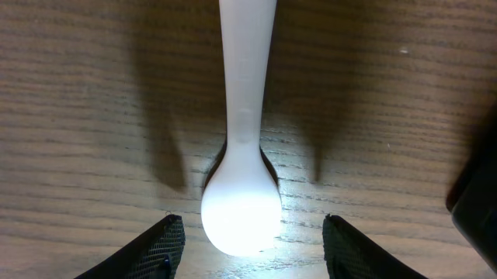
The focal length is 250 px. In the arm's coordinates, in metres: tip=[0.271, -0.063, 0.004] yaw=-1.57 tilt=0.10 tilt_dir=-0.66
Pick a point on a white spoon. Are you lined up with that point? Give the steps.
White spoon: pixel (241, 200)
Where the gripper would land: (247, 225)
Gap right in the picture: about -0.002 m
Gap up in the picture: about 0.010 m
Picture right, in the arm's axes = (cos(yaw), sin(yaw)) = (cos(-1.57), sin(-1.57)) = (0.001, -1.000)
Picture up, in the arm's axes = (-sin(yaw), cos(yaw)) = (1.000, 0.001)
Move = gap right * picture right + gap up * picture up = -0.002 * (0.001, -1.000) + 0.010 * (1.000, 0.001) = (0.010, 0.002) m
Target = tip + move = (0.271, -0.063) + (0.010, 0.002) = (0.281, -0.061) m
Length of the move = sqrt(0.010^2 + 0.002^2) = 0.010 m
Lined up (within 0.02 m)? 0.010 < 0.02, so yes
